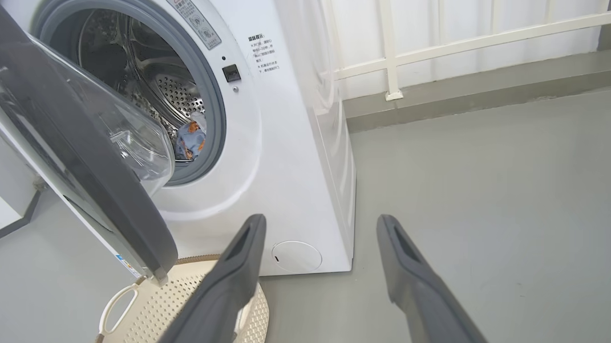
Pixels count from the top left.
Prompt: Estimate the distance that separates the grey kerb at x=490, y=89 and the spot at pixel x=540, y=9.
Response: ~33.8 centimeters

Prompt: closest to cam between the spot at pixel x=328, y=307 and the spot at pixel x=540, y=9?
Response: the spot at pixel x=328, y=307

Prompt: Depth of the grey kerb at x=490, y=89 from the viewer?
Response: ~100.2 centimeters

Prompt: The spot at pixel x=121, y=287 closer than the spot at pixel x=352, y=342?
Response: no

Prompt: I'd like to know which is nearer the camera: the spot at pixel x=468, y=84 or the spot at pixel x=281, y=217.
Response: the spot at pixel x=281, y=217

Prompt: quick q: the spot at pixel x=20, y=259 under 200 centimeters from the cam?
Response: yes

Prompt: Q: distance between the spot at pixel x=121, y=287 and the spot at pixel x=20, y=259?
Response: ~72.5 centimeters

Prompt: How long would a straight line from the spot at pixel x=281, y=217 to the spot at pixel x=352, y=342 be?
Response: ~24.9 centimeters

